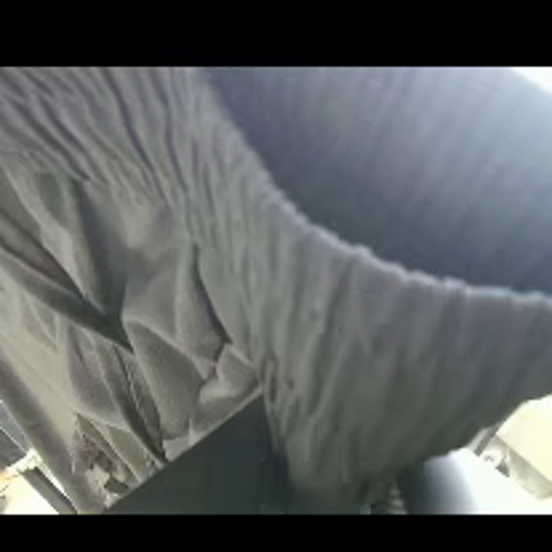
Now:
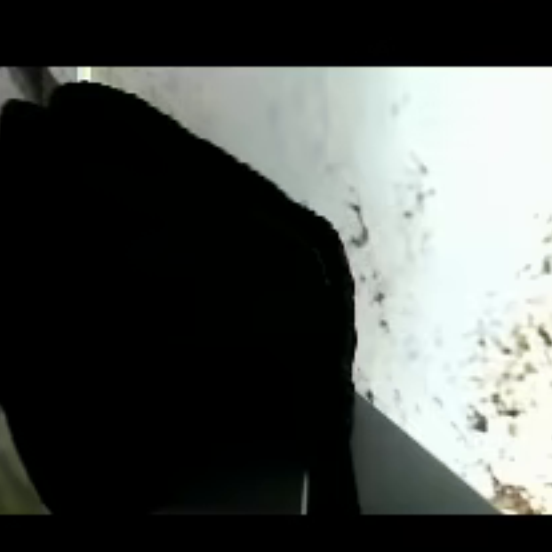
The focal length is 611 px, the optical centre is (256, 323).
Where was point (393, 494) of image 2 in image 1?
on the gripper
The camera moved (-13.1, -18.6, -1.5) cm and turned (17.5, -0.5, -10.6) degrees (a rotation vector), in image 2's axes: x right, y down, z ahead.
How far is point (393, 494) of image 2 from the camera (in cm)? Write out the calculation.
Same point in image 1: it moves with the camera, so can't triangulate
Depth: about 10.5 cm
